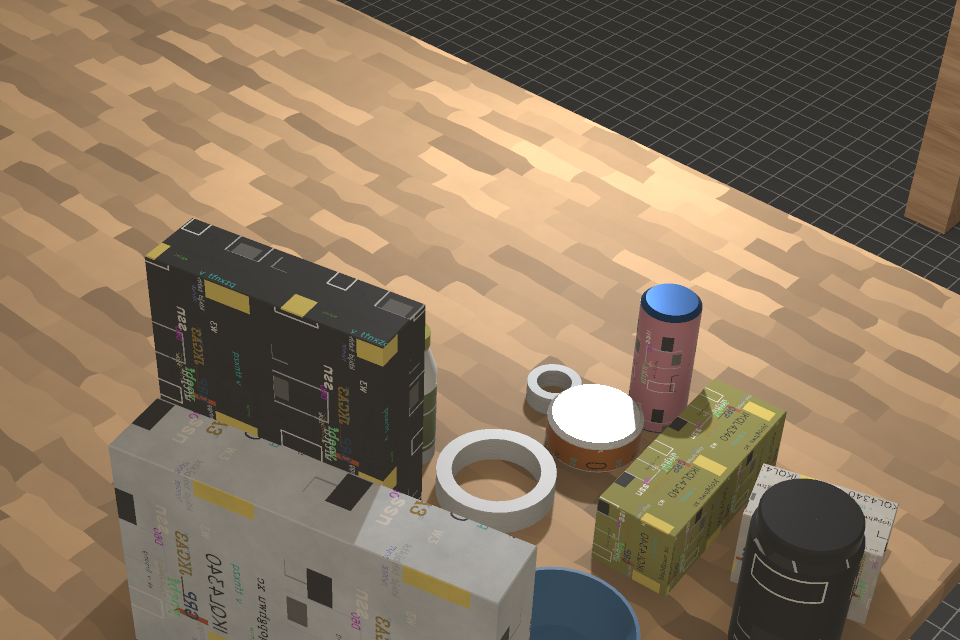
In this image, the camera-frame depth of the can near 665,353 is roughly 1.4 m.
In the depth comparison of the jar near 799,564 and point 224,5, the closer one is the jar near 799,564.
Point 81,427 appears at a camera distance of 1.4 m.
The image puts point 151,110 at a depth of 1.8 m.
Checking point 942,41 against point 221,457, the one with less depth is point 221,457.
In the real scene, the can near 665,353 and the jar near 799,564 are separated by 0.3 m, point to point.
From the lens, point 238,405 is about 1.2 m away.
